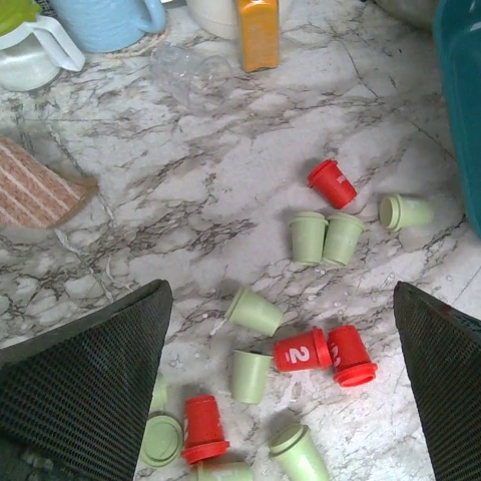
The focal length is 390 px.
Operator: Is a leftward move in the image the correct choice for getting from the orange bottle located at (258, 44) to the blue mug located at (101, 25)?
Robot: yes
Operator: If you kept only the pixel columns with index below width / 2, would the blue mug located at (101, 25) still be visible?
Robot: yes
